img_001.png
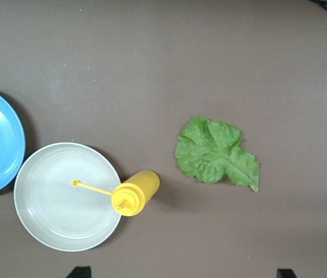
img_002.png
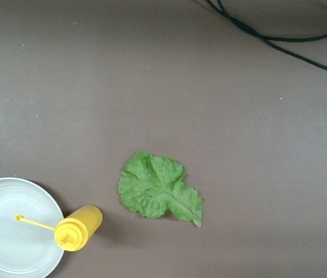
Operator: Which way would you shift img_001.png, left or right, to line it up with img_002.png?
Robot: Left
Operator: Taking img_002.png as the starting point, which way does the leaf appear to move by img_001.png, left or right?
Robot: Right
